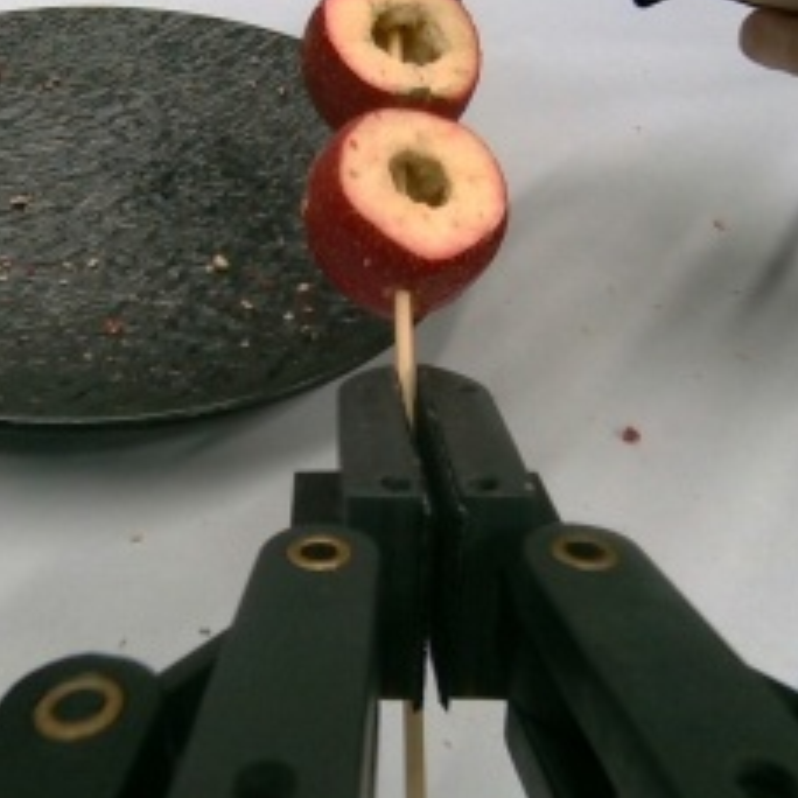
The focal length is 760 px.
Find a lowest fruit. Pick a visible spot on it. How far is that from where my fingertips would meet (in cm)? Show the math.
Where the fingertips would meet: at (394, 439), depth ≈ 11.4 cm
Lowest fruit: at (404, 208), depth ≈ 9.5 cm
Ahead = object depth − fingertip depth = 9.5 − 11.4 = -1.9 cm
Right of the fingertips ≈ 0.0 cm
Down from the fingertips ≈ -3.0 cm
Total distance = √(ahead² + right² + down²) = √((-1.9)² + 0.0² + (-3.0)²) = 3.6 cm
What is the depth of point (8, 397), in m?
0.161
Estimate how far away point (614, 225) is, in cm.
27.2
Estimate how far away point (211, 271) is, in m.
0.214
